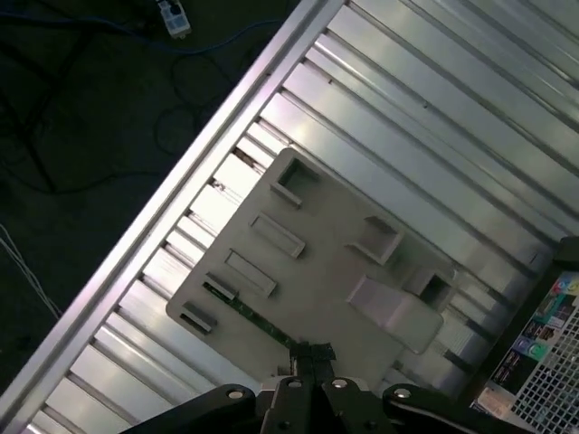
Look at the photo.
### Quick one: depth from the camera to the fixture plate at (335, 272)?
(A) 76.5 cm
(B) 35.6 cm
B

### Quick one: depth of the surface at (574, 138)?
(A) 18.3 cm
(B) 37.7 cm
B

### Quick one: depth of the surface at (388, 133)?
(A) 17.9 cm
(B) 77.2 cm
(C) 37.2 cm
C

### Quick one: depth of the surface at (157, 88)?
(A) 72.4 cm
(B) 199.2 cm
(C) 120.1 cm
C

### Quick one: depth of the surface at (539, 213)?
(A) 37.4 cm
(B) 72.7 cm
A

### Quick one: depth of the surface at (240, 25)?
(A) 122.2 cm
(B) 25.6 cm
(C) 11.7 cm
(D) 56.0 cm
A

